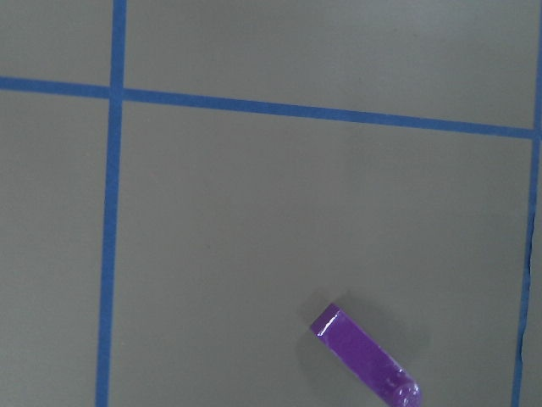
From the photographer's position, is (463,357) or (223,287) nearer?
(223,287)

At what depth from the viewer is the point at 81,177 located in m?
0.31

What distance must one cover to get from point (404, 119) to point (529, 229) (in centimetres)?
17.7

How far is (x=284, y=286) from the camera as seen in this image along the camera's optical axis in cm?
34.7

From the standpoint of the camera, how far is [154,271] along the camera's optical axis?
0.32m

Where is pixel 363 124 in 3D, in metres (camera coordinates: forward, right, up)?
(0.353, 0.083, 0.073)

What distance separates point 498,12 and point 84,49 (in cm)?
37.5

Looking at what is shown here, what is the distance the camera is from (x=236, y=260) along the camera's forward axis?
0.34m

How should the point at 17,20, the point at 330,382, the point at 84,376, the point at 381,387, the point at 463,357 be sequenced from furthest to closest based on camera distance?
the point at 463,357 > the point at 330,382 > the point at 381,387 > the point at 84,376 > the point at 17,20

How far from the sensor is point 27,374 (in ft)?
1.01

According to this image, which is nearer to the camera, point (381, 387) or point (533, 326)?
point (381, 387)

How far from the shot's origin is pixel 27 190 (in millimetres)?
300

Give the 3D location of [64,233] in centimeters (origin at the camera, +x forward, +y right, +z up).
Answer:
(30.7, -16.1, -2.2)

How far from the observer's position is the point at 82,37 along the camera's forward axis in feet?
0.99

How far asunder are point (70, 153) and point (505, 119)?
39.3 cm

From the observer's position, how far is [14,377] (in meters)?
0.30

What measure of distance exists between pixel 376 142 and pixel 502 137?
0.13 meters

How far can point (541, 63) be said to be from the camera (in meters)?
0.39

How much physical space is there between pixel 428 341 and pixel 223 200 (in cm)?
24.0

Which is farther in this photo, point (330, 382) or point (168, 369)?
point (330, 382)

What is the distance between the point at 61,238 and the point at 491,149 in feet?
1.29

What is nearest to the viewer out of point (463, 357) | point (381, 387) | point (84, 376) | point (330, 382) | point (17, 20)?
point (17, 20)

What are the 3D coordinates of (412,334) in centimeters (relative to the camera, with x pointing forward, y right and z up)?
(37.6, 13.4, -12.3)
